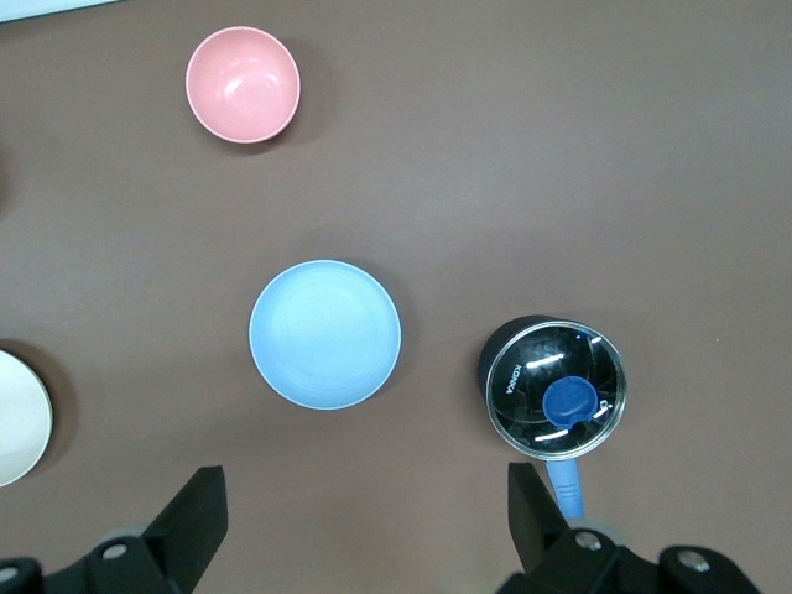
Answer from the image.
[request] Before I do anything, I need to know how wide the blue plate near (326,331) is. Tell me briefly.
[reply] Edge to edge, the blue plate near (326,331) spans 201 millimeters.
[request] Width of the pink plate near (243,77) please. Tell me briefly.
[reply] The pink plate near (243,77) is roughly 140 millimeters across.
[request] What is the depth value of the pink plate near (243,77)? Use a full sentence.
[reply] The camera's distance to the pink plate near (243,77) comes out to 616 millimeters.
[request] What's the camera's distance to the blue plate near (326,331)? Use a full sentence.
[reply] By my estimate, the blue plate near (326,331) is 652 millimeters from the camera.
